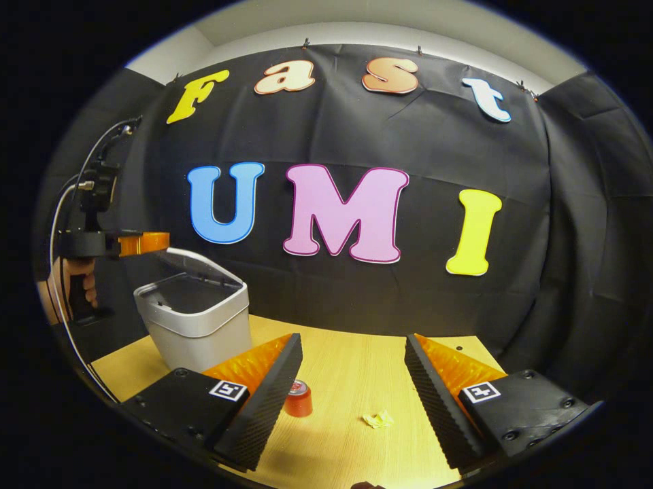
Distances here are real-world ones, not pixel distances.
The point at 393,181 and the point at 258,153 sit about forty-five centimetres from each other.
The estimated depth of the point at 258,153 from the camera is sixty-four centimetres.
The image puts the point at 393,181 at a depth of fifty-nine centimetres.
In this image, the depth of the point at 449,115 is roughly fifty-four centimetres.
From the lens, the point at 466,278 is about sixty-two centimetres away.
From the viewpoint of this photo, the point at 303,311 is seventy-six centimetres away.
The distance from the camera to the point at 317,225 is sixty-five centimetres.
